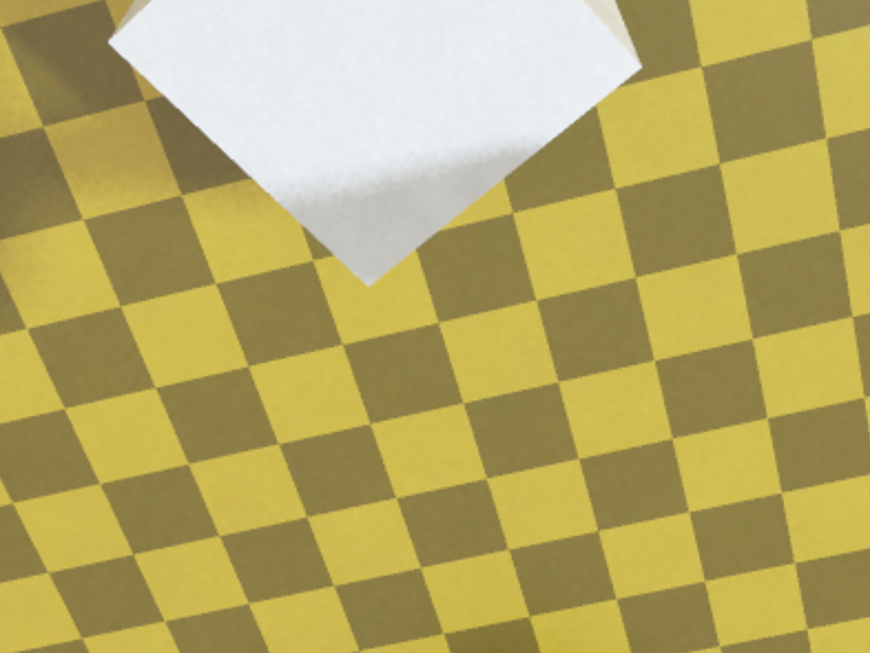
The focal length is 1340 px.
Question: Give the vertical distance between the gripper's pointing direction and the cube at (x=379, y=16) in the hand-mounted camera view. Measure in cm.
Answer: 1.1 up

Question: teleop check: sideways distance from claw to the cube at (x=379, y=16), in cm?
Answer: 0.5 left

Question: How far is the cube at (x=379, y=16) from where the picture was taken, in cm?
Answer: 16.2

